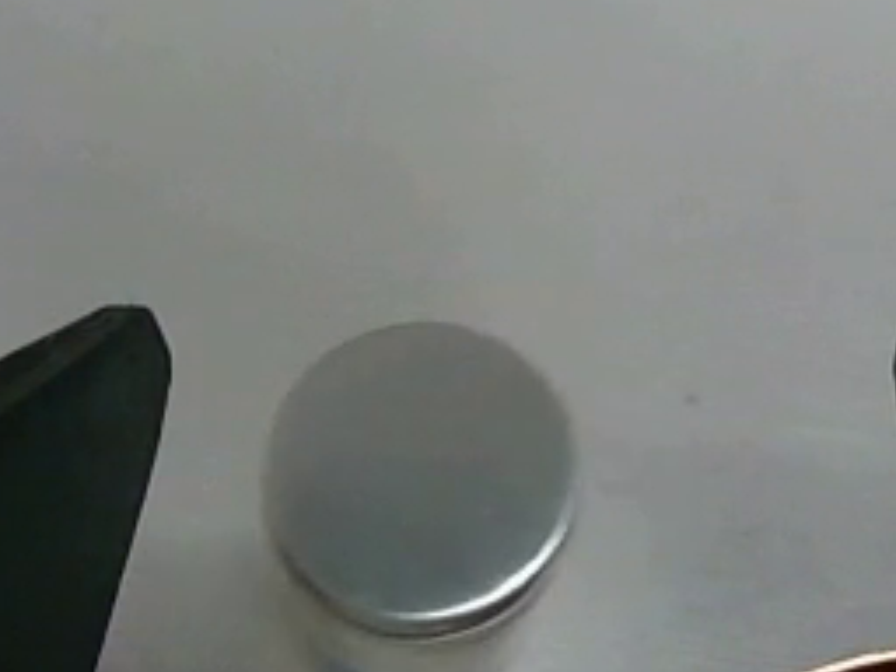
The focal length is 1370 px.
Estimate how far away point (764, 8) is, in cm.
50.7
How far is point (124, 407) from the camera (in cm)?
13.8
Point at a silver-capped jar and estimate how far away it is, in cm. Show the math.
Location: (421, 446)
Endpoints: (267, 528), (568, 528)
Apparent span = 568 - 267 = 301 px
Actual span ≈ 5.4 cm
Distance = focal length · actual span / apparent span = 1370 · 5.4 / 301 = 24.6 cm
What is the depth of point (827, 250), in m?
0.457
